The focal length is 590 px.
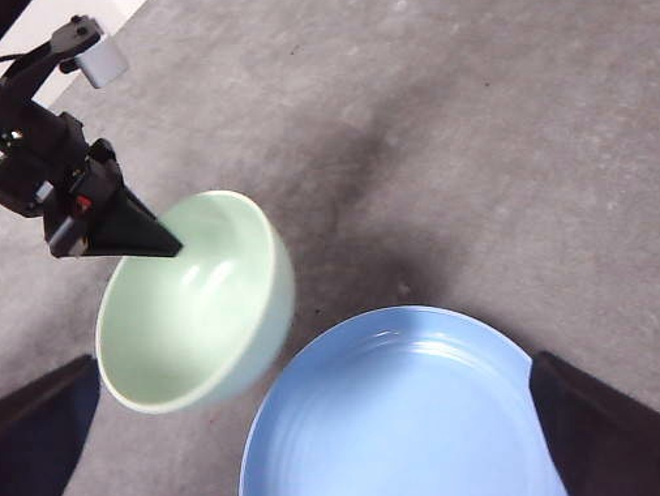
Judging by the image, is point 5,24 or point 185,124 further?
point 185,124

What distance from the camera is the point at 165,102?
2.245 ft

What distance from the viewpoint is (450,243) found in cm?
43.0

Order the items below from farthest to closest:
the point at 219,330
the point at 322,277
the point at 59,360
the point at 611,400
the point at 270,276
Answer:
the point at 59,360
the point at 322,277
the point at 219,330
the point at 270,276
the point at 611,400

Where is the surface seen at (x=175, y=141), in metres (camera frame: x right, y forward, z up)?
(-0.169, 0.634, 0.116)

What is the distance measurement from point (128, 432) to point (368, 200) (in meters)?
0.26

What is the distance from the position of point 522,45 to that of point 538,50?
0.054 feet

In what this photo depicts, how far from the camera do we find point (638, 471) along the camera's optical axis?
3.50 inches

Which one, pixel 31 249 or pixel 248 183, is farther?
pixel 31 249

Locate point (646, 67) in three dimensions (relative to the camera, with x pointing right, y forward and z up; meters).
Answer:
(0.235, 0.443, 0.135)

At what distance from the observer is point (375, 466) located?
0.36 meters

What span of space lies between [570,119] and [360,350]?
0.23 m

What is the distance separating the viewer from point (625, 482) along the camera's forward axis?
92 mm

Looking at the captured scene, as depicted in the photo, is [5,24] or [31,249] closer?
[5,24]

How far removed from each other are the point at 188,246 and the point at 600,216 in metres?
0.28

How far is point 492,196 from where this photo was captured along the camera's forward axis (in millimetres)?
437

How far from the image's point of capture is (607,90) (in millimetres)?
445

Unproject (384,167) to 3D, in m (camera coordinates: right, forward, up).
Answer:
(0.046, 0.495, 0.068)

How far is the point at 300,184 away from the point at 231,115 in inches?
5.85

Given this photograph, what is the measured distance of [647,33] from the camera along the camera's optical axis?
459mm

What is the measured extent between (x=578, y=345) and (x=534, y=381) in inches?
10.30

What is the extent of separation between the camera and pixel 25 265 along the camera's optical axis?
62.1 centimetres

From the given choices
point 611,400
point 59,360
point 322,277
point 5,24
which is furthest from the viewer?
point 59,360
